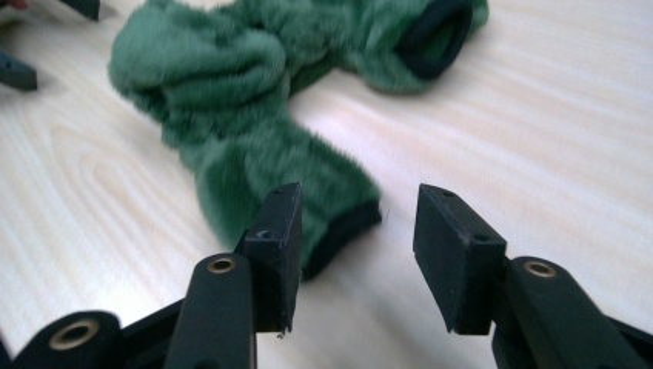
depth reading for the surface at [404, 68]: 17.6 centimetres
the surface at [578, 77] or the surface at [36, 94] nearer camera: The surface at [578, 77]
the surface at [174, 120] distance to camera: 16.7 centimetres
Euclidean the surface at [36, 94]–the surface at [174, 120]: 14.0 centimetres
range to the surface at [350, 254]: 14.7 centimetres
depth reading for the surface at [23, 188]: 18.4 centimetres
